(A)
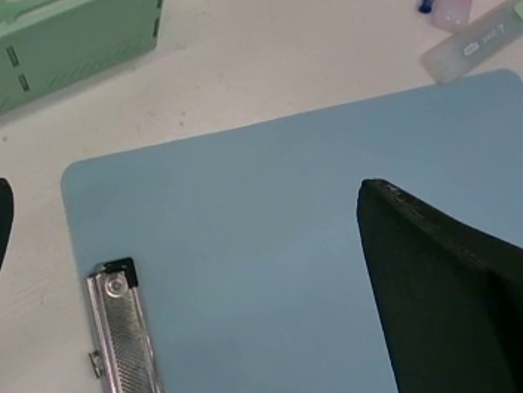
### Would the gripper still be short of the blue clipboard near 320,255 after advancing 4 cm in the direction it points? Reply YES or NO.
YES.

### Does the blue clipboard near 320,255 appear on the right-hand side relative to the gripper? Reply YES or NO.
YES.

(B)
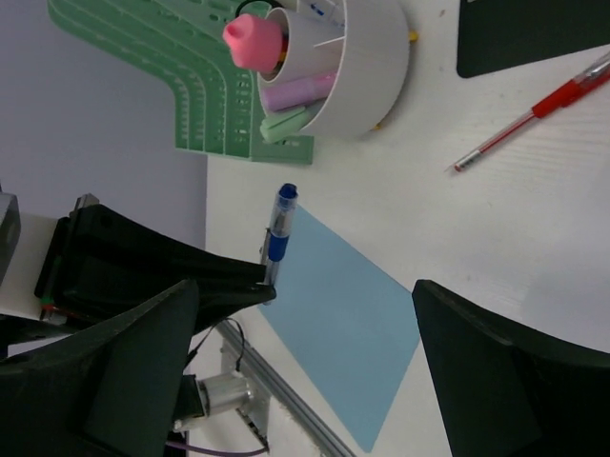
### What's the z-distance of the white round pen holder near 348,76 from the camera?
The distance between the lens and the white round pen holder near 348,76 is 30.5 cm.

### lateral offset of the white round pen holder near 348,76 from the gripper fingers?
To line the gripper up with the white round pen holder near 348,76, it needs to move 3.5 cm right.

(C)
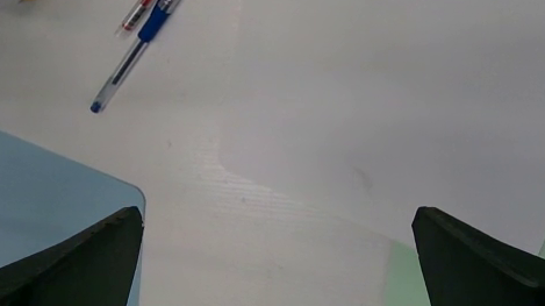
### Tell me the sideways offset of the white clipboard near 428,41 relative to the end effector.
The TCP must translate sideways to align with the white clipboard near 428,41, by 8.6 cm right.

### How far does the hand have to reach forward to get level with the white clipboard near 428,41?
In the pointing direction, the distance still to close between the jaws and the white clipboard near 428,41 is 13.6 cm.

